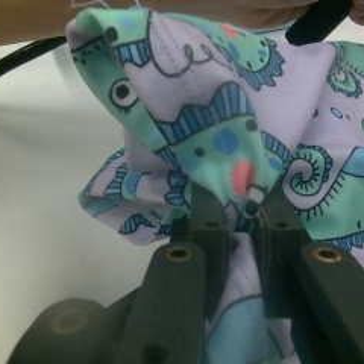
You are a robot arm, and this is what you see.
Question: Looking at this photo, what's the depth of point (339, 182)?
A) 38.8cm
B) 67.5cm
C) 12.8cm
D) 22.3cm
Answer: C

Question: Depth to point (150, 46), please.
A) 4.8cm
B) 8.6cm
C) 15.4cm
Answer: B

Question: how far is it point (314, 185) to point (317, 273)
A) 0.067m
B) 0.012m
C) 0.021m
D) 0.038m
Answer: A

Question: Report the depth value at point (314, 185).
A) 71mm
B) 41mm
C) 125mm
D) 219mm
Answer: C

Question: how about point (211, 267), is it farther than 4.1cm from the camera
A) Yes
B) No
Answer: A

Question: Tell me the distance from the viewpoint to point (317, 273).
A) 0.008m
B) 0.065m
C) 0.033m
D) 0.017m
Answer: B

